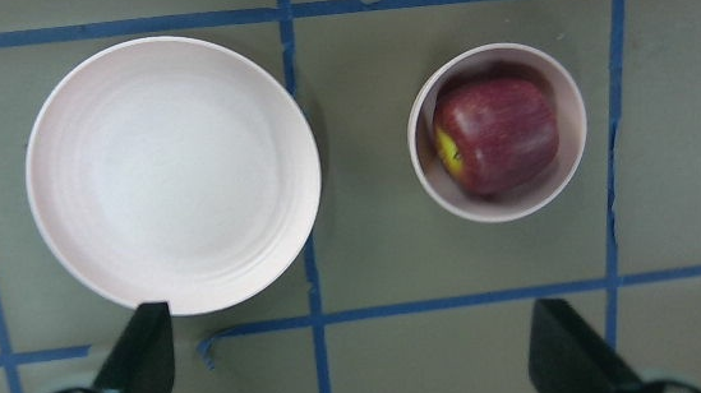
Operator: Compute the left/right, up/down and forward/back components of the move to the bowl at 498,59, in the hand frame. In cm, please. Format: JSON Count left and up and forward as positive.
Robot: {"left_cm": -11.3, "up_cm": 6.3, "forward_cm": 26.7}
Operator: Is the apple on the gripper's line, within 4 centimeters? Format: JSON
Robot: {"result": false}
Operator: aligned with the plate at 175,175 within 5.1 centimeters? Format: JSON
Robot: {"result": false}
